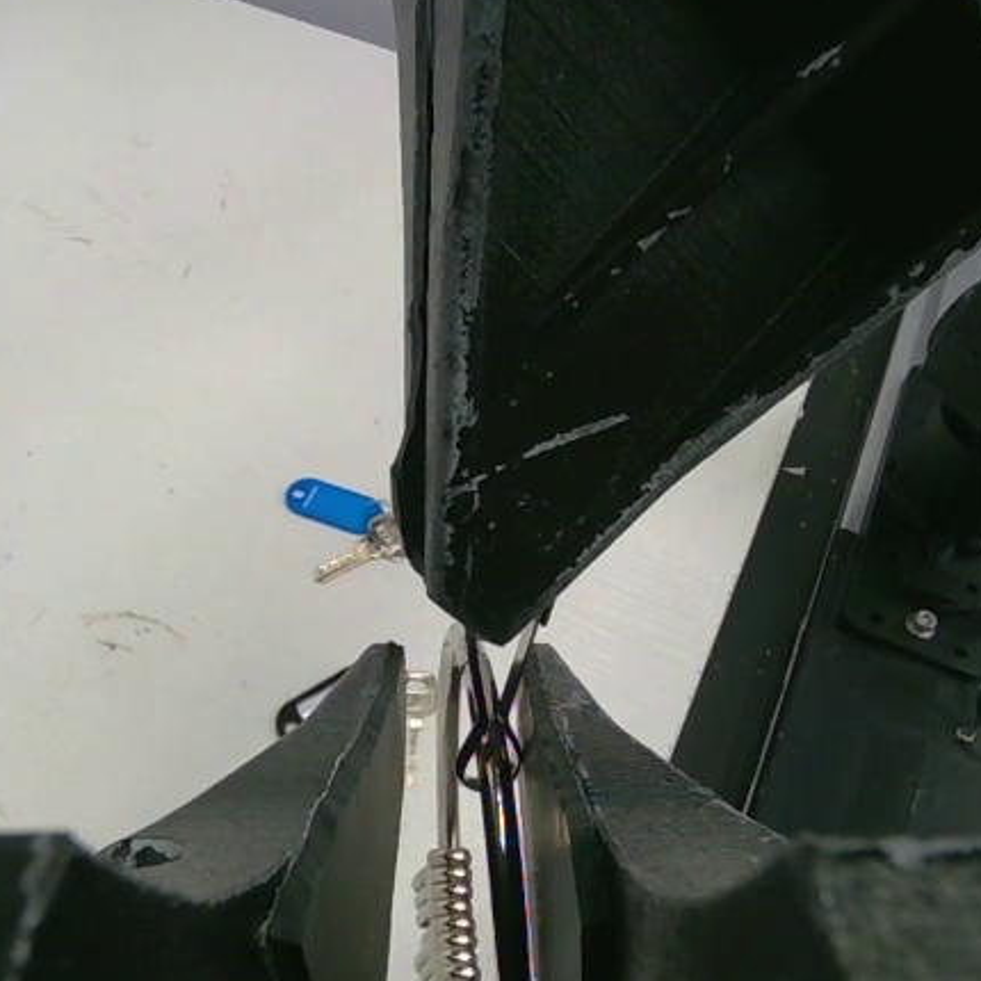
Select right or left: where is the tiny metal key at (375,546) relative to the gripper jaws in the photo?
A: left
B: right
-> A
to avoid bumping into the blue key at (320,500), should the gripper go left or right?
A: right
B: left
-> A
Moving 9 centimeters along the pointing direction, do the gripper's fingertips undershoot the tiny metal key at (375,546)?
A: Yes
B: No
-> A
